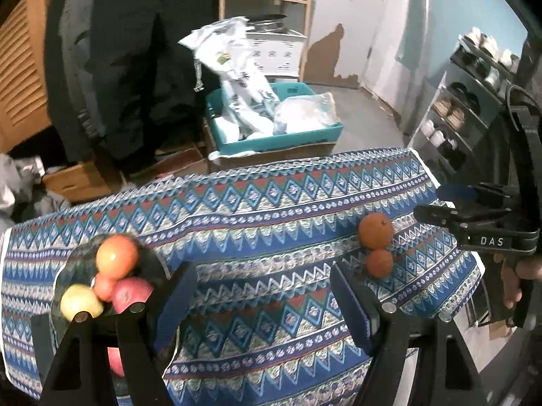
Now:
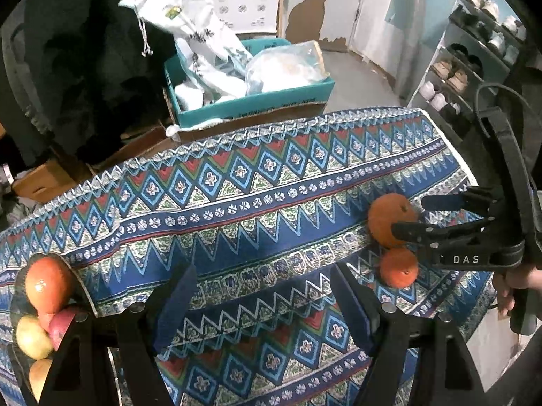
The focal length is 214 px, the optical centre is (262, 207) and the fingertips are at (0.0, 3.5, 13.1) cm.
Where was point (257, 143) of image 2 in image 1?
[285, 174]
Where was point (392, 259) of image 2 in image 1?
[377, 258]
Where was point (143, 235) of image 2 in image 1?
[205, 227]
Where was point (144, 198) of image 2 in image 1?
[206, 203]
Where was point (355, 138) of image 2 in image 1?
[354, 173]
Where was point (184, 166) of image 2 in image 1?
[235, 185]
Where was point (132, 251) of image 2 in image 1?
[197, 237]
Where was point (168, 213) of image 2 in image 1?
[223, 215]
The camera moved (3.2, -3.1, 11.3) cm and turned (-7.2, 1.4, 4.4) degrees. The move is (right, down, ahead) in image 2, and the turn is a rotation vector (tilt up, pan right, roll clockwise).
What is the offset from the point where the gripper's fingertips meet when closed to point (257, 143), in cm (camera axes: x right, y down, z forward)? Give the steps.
In image 1: (285, 174)
Lens distortion: small
Corrected for the turn = (285, 174) rotated by (7.2, -1.4, -4.4) degrees = (277, 144)
Shift in x = 277 - 257 = 20 px
Pixels from centre = 277 - 262 = 15 px
Depth = (focal length × move right - pixels from centre × move ahead) / shift = (214 × 3.2 - 15 × 11.3) / 20 = (684.8 - 169.5) / 20 = 515.3 / 20 = 25.8 cm
Right of the camera ≈ -0.6 cm
Down from the camera ≈ -7.9 cm
Offset = (right, down, depth) - fingertips = (-0.6, -7.9, 25.8) - (0.0, 3.5, 13.1) = (-0.6, -11.4, 12.7) cm
Would closing now pinch that exact spot? no
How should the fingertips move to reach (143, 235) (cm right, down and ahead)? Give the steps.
In image 1: (205, 227)
Lens distortion: too large to triangulate
Estimated depth ≈ 19.1 cm
Right of the camera ≈ -12.0 cm
Down from the camera ≈ 2.8 cm
Offset = (right, down, depth) - fingertips = (-12.0, 2.8, 19.1) - (0.0, 3.5, 13.1) = (-12.0, -0.7, 6.0) cm
Would closing now pinch that exact spot? no
